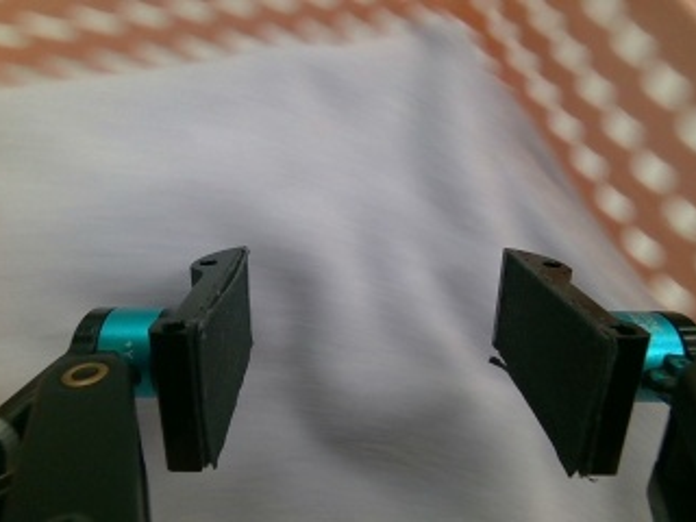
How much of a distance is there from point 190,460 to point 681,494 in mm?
71

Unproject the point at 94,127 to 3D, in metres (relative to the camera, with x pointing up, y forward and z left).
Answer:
(0.052, 0.177, 0.098)

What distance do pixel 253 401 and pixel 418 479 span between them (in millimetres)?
56

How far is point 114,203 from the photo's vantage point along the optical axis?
167 millimetres

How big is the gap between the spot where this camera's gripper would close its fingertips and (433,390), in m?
0.058

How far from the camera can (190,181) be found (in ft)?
0.572

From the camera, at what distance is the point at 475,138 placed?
0.196 m

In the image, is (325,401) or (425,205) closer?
(325,401)

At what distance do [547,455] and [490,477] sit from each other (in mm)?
20

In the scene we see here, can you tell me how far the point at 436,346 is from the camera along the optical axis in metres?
0.160

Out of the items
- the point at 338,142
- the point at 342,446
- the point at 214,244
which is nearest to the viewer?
the point at 342,446

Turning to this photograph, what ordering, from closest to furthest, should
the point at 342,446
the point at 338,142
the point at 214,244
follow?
the point at 342,446
the point at 214,244
the point at 338,142

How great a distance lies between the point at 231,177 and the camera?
0.579 ft

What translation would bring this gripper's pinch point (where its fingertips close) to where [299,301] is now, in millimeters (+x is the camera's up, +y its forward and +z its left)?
(-6, 48, 22)

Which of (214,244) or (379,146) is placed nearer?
(214,244)

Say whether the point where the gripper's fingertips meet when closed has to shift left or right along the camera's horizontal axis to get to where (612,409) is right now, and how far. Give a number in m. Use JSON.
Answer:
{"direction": "right", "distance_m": 0.035}

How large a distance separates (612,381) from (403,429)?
87 mm

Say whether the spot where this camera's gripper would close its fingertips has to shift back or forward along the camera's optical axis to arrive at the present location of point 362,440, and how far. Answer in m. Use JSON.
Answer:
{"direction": "forward", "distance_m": 0.031}

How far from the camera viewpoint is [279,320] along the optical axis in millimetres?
160

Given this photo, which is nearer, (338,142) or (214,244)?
(214,244)

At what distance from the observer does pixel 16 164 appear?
0.166m

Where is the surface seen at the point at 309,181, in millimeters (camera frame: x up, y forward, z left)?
(30, 180, 15)

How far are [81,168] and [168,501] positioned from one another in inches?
4.74

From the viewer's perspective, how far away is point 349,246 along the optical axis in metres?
0.170

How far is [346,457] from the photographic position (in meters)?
0.143

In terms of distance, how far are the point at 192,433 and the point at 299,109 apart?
0.150 metres

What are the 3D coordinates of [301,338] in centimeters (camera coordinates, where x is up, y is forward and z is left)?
(-2.6, 15.7, 1.6)
